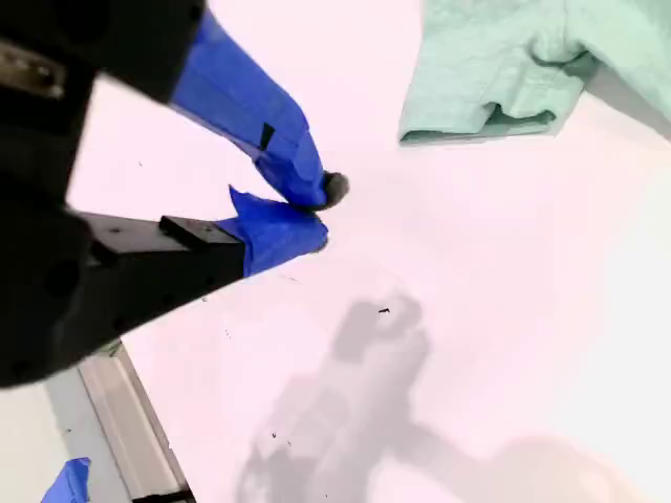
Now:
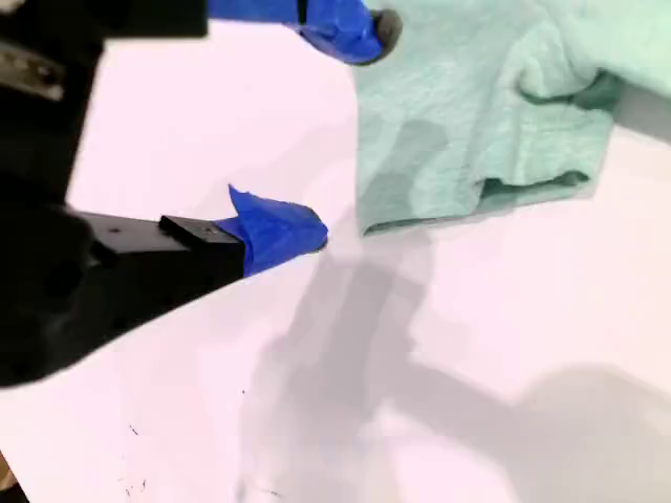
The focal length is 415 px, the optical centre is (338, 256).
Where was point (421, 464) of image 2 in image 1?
[404, 291]
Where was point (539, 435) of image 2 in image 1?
[488, 279]
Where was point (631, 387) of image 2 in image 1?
[555, 256]
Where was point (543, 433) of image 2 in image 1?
[491, 278]
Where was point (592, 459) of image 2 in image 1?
[516, 296]
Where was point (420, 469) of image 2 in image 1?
[402, 294]
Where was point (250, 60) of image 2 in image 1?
out of view
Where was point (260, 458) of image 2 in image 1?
[287, 276]
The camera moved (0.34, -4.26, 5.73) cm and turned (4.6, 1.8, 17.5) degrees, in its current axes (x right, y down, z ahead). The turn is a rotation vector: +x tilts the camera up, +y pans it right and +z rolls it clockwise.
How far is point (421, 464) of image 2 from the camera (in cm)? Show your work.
Same point in image 1: (404, 291)
Lens distortion: small
Corrected for the turn = (404, 291) rotated by (-4.6, -1.8, -17.5) degrees = (404, 304)
Disparity in y = 304 - 464 = -160 px
Pixels from centre = 304 - 256 = 48 px
Depth = (focal length × move down - pixels from centre × move ahead) / disparity = (415 × (-4.26) - 48 × 5.73) / (-160) = (-1767.9 - 275.04) / (-160) = -2042.94 / (-160) = 12.8 cm
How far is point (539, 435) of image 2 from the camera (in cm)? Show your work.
Same point in image 1: (488, 279)
Lens distortion: small
Corrected for the turn = (488, 279) rotated by (-4.6, -1.8, -17.5) degrees = (479, 268)
Disparity in y = 268 - 435 = -167 px
Pixels from centre = 268 - 256 = 12 px
Depth = (focal length × move down - pixels from centre × move ahead) / disparity = (415 × (-4.26) - 12 × 5.73) / (-167) = (-1767.9 - 68.76) / (-167) = -1836.66 / (-167) = 11.0 cm
